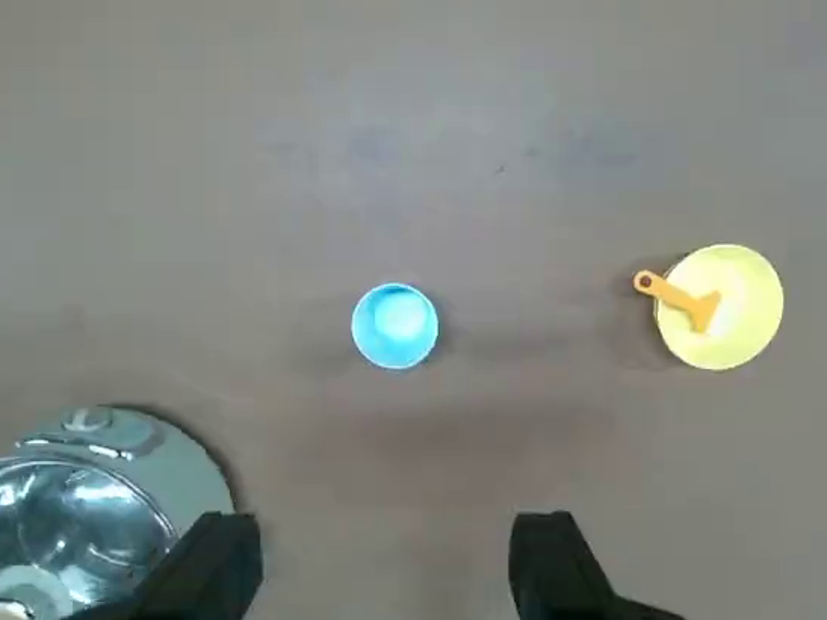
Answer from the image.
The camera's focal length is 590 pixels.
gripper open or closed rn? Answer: Open, jaws wide apart
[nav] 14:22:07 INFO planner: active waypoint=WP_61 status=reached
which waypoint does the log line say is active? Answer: The active waypoint is WP_61.
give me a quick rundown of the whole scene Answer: The view looks down on a plain grey-brown surface with a small blue cup near the middle and a yellow bowl on the right with an orange tool in it. At the lower left is a rounded grey-green appliance with a shiny metal interior, partly cut off by the frame. Two dark gripper fingers show along the bottom edge.
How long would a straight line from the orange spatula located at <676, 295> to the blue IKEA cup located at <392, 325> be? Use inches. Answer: 10.9 in
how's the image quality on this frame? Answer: It's a bit soft and low-res, but the main shapes are still easy to make out.
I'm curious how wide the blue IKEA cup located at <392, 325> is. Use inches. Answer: 3.2 in
